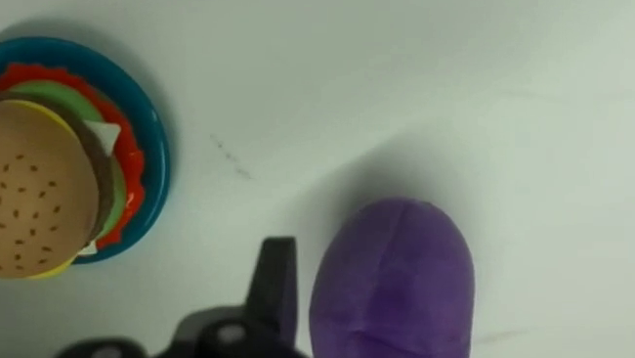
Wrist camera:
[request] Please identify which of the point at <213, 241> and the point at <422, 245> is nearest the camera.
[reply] The point at <422, 245>.
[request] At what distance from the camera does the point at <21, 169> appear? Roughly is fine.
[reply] 245mm.
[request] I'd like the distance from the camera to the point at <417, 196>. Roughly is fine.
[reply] 302mm.
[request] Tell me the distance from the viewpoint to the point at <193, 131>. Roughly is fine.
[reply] 306mm.
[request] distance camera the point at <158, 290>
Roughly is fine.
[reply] 329mm.
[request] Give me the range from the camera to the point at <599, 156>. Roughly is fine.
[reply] 288mm.
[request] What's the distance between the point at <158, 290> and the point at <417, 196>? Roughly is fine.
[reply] 125mm.
